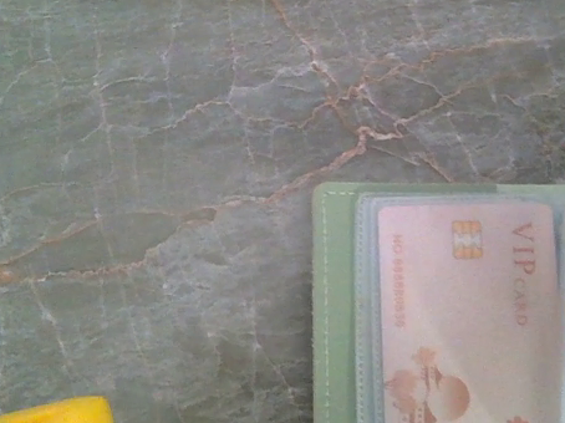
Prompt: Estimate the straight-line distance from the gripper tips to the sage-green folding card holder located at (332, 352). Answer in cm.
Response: 5.4

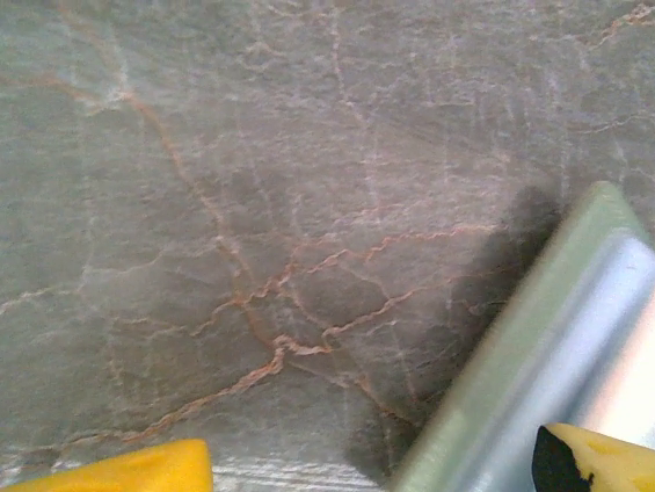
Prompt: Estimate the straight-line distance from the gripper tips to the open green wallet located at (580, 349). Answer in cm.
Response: 6.4

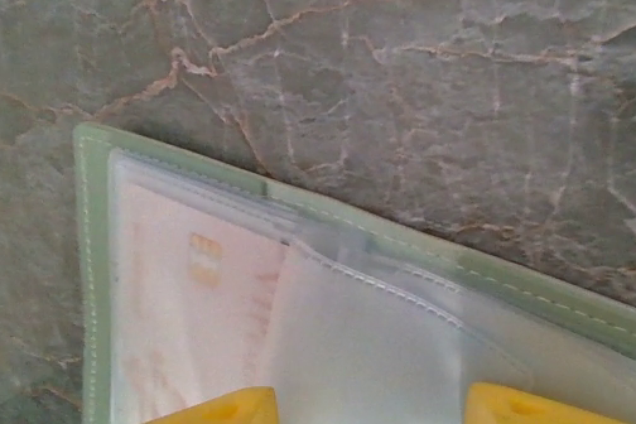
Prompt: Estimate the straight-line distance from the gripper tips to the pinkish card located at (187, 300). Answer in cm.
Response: 5.3

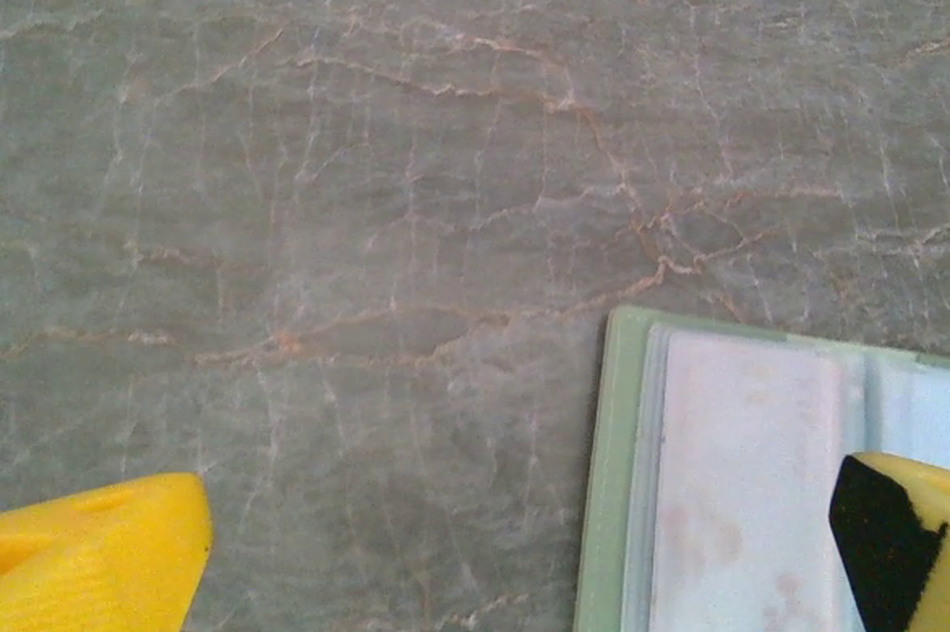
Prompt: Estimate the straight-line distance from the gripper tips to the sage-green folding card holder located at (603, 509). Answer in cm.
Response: 10.5

